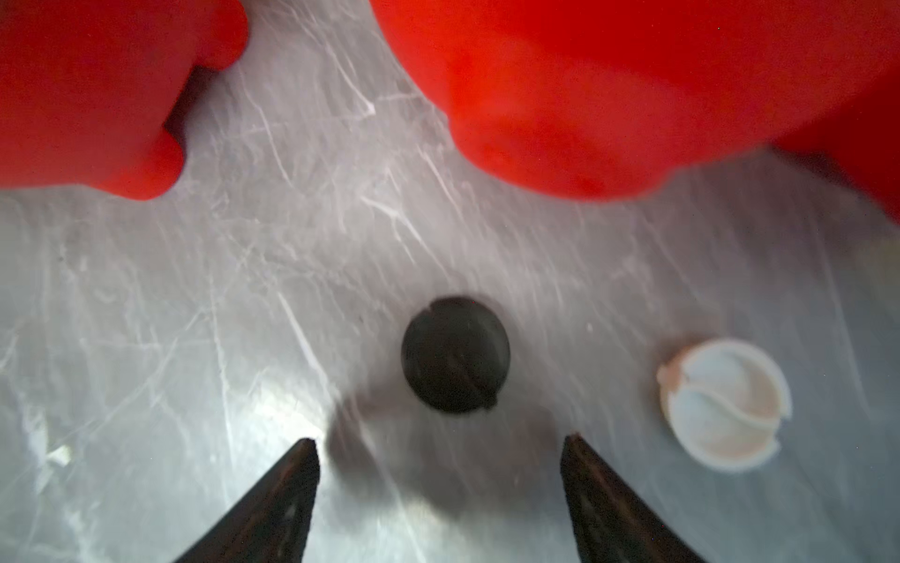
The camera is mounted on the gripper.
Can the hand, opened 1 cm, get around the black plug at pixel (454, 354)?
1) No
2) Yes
1)
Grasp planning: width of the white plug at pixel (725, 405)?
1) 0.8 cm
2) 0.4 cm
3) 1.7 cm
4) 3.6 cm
4)
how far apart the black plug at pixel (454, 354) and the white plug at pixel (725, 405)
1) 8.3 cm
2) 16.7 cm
1)
